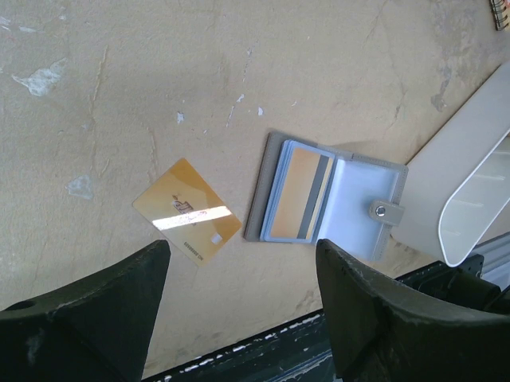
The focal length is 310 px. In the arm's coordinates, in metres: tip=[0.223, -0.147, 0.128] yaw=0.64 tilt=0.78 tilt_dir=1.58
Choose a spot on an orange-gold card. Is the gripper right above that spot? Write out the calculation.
Orange-gold card: pixel (181, 206)
Spot straight below the gripper: (172, 195)
Error right in the image ≈ 0.006 m
Error up in the image ≈ -0.010 m
Image right, in the arm's axes = (cos(yaw), sin(yaw)) = (cos(0.64), sin(0.64)) = (0.802, 0.597)
Image up, in the arm's axes = (-sin(yaw), cos(yaw)) = (-0.597, 0.802)
Move = error right × image right + error up × image up = 0.006 × (0.802, 0.597) + (-0.010) × (-0.597, 0.802) = (0.011, -0.004) m
New position = tip + move = (0.223, -0.147) + (0.011, -0.004) = (0.234, -0.151) m
Distance to move = √(0.011² + (-0.004)²) = 0.012 m
Lined up (within 0.02 m)? 0.012 < 0.02, so yes
